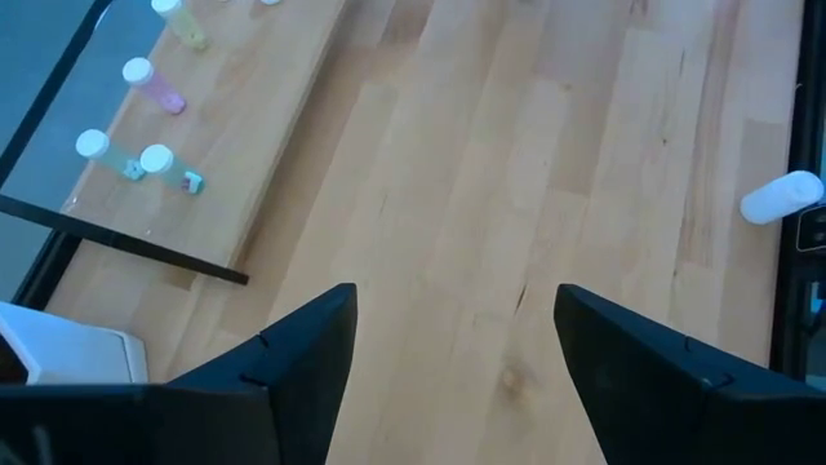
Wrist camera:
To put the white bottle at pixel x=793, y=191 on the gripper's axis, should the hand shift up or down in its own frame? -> down
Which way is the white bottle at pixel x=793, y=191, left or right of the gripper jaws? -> right
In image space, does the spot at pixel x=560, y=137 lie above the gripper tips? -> yes
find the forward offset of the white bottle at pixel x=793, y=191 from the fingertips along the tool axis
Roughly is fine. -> approx. 26 cm
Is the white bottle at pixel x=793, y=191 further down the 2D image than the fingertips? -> no
